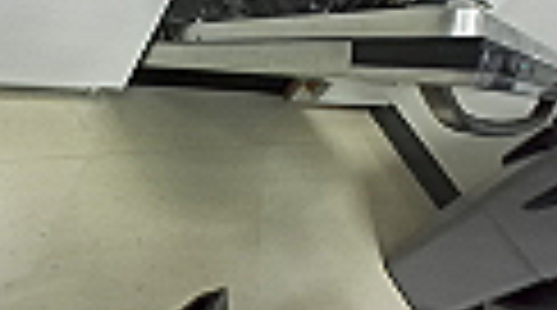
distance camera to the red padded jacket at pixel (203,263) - Not in frame.
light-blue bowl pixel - Can't see any light-blue bowl.
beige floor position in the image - (134,202)
